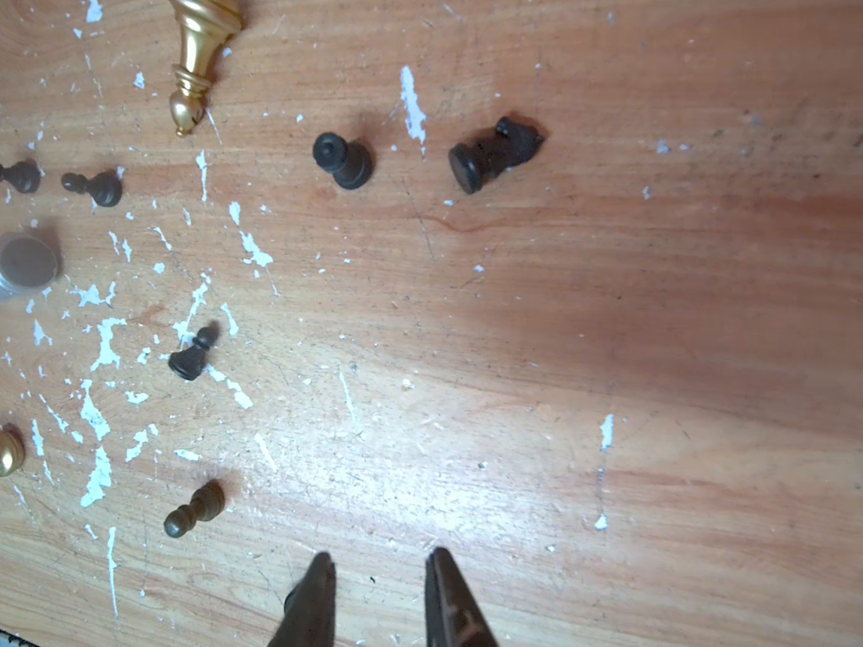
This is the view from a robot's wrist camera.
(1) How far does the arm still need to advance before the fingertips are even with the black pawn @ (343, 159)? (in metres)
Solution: Still 0.102 m.
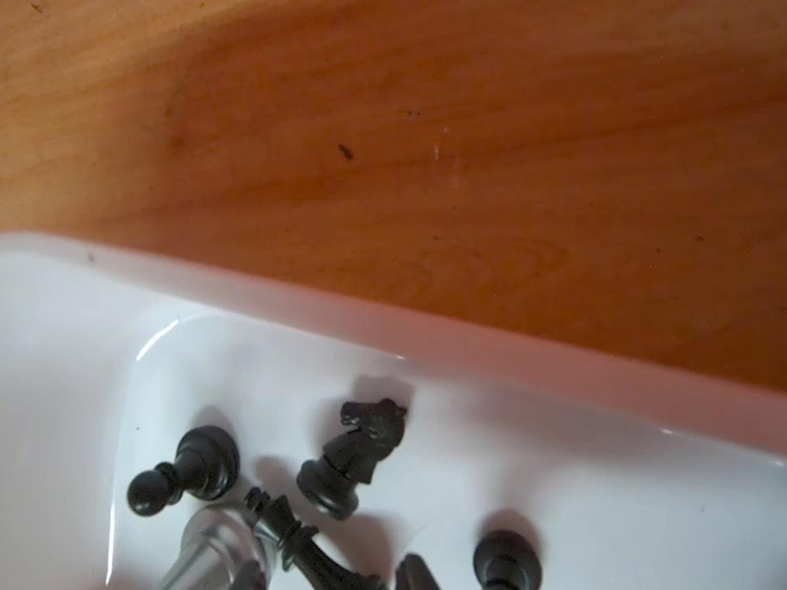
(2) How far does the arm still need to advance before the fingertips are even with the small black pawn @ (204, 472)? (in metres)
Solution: Still 0.044 m.
